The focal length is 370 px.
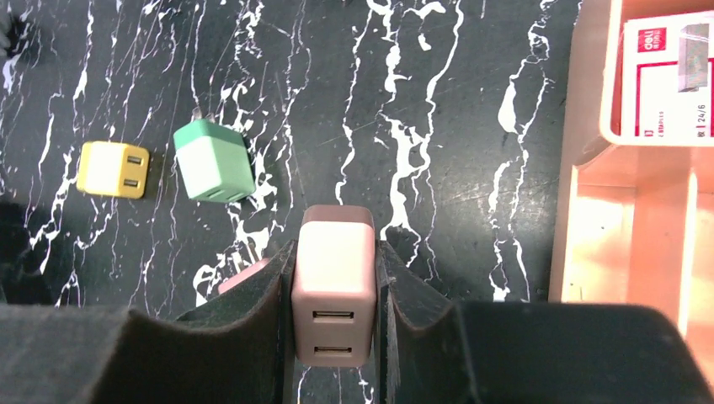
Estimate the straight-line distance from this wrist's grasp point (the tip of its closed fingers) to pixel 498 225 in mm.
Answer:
91

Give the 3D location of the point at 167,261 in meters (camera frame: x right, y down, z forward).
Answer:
(-0.144, 0.042, 0.275)

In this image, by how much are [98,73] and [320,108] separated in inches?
9.33

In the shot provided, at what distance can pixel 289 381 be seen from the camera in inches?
4.67

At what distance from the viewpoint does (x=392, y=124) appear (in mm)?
217

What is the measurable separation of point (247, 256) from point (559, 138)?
20.0 centimetres

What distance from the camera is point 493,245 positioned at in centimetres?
19.0

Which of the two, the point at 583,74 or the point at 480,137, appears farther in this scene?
the point at 480,137

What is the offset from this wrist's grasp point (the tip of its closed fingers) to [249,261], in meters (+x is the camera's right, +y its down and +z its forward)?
(-0.065, 0.020, 0.098)

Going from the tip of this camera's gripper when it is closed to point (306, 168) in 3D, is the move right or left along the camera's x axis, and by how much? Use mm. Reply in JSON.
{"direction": "left", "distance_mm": 25}

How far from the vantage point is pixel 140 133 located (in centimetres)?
30.0

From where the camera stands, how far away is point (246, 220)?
0.823 ft

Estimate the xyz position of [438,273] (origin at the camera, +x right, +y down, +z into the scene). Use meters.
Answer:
(0.044, 0.037, 0.199)

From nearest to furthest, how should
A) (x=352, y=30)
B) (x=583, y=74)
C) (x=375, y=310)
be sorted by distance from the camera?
(x=375, y=310), (x=583, y=74), (x=352, y=30)

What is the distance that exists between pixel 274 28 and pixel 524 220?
0.209 m

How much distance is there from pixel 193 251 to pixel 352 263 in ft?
0.634

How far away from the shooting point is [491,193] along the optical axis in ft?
0.633

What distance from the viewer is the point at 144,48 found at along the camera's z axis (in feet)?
1.008

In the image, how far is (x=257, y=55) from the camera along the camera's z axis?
0.260 metres

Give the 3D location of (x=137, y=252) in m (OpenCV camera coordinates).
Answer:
(-0.175, 0.037, 0.288)

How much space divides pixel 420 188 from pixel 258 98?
13.4 cm

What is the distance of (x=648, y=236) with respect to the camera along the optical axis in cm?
14.0

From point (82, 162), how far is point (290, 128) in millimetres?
173

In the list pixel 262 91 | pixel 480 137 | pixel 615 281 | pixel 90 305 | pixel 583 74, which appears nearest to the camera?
pixel 583 74

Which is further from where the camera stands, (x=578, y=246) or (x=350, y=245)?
(x=578, y=246)

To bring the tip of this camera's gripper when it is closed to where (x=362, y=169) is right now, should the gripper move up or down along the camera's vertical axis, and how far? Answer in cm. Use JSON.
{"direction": "up", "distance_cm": 3.9}
